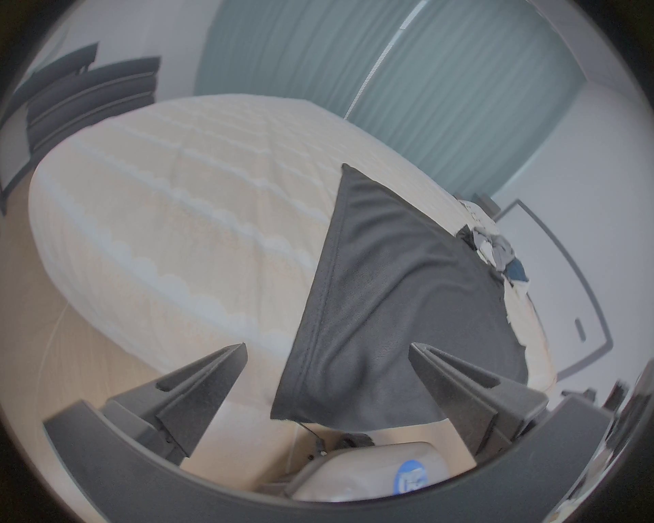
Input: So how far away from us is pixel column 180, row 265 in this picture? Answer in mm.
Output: 104 mm
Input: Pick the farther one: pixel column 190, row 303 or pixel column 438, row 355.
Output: pixel column 190, row 303
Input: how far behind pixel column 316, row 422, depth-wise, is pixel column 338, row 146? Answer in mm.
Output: 343 mm
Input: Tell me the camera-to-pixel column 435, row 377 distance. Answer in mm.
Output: 64 mm
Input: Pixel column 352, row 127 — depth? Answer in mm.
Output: 836 mm
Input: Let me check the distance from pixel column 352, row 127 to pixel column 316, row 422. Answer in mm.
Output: 1146 mm
